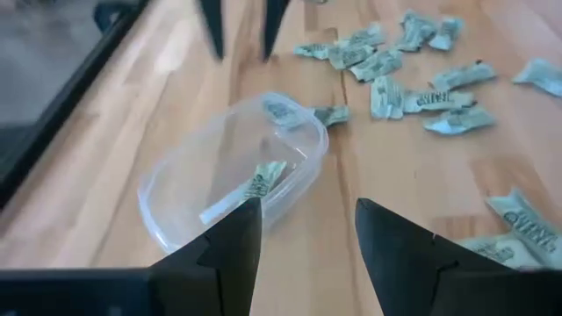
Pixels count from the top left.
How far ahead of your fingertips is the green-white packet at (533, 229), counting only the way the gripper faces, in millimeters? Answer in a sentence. The approach-axis offset between the TCP and the green-white packet at (533, 229) is 63 millimeters.
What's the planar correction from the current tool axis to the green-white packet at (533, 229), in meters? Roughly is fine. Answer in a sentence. Aligning the claw with the green-white packet at (533, 229) in the gripper's own frame takes 0.15 meters to the right and 0.05 meters down.
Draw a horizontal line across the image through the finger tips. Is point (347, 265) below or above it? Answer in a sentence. In the image, point (347, 265) is below the finger tips.
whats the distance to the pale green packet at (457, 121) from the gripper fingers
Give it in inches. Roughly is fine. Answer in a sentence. The pale green packet at (457, 121) sits 8 inches from the gripper's fingertips.
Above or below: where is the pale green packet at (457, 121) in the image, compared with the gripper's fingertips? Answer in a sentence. In the image, the pale green packet at (457, 121) is above the gripper's fingertips.
